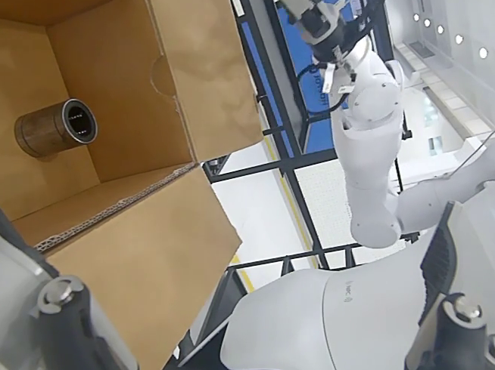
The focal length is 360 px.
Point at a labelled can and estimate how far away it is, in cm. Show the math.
Location: (58, 127)
Edges: (17, 142), (93, 116)
Size in pixels = sqrt((93 - 17)^2 + (142 - 116)^2) = 80 px
Physical size: about 8.4 cm
Distance = focal length * physical size / size in pixels = 360 * 8.4 / 80 = 37.8 cm
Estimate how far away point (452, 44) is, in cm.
594.8
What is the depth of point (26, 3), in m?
0.378
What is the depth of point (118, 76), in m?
0.458
